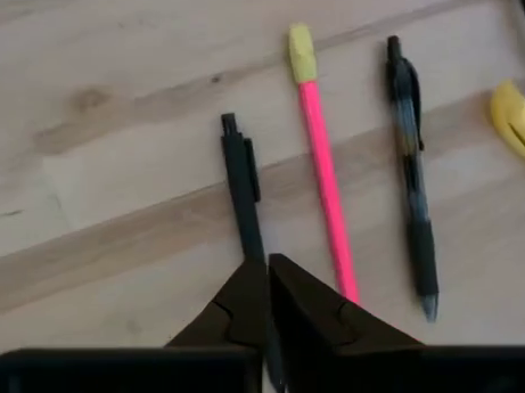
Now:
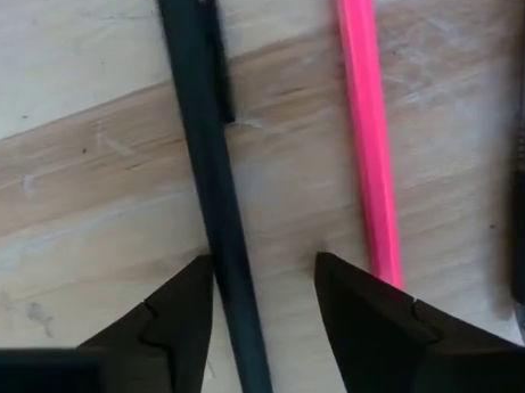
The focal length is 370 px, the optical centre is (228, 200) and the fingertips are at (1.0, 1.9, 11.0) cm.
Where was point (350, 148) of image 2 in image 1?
[321, 212]
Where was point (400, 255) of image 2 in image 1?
[354, 274]
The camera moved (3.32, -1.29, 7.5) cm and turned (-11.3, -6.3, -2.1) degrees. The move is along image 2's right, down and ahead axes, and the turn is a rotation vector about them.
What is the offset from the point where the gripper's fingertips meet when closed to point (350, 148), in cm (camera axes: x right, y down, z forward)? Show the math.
In image 1: (321, 212)
Lens distortion: small, but the shift is too small to rely on once the turn is undone
Depth ≈ 9.2 cm
Right of the camera = (x − centre x) × depth / focal length = (350 − 228) × 9.2 / 370 = 3.0 cm
Down from the camera = (y − centre y) × depth / focal length = (148 − 200) × 9.2 / 370 = -1.3 cm
From the fingertips = (right, down, depth) − fingertips = (3.0, -1.3, 9.2) − (1.0, 1.9, 11.0) = (2.0, -3.2, -1.8) cm
Would closing now pinch that exact spot? no
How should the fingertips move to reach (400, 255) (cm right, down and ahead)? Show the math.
In image 1: (354, 274)
Lens distortion: small
Corrected for the turn = (354, 274) rotated by (11.3, 6.3, 2.1) degrees = (397, 207)
Parallax in y = 207 − 255 = -48 px
Pixels from centre = 207 − 200 = 7 px
Depth = (focal length × move down − pixels from centre × move ahead) / parallax = (370 × (-1.29) − 7 × 7.5) / (-48) = (-477.3 − 52.5) / (-48) = -529.8 / (-48) = 11.0 cm
Right of the camera = (x − centre x) × depth / focal length = (400 − 228) × 11.0 / 370 = 5.1 cm
Down from the camera = (y − centre y) × depth / focal length = (255 − 200) × 11.0 / 370 = 1.6 cm
From the fingertips = (right, down, depth) − fingertips = (5.1, 1.6, 11.0) − (1.0, 1.9, 11.0) = (4.1, -0.3, 0.0) cm
Would closing now pinch that exact spot? maybe
